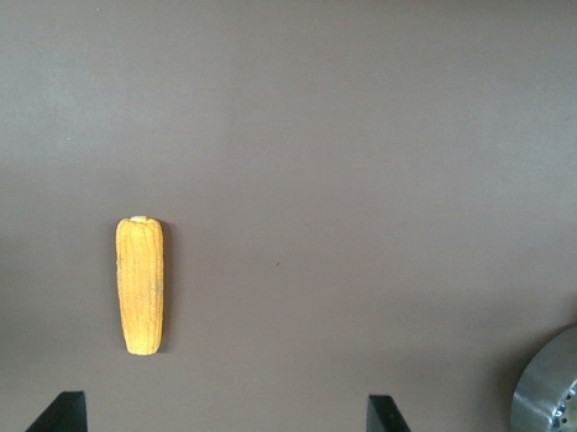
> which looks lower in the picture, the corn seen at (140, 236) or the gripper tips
In the picture, the gripper tips appear lower than the corn seen at (140, 236).
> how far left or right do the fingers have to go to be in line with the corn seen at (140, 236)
Should be 4.6 inches left.
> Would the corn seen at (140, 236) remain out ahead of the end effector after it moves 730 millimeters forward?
nope
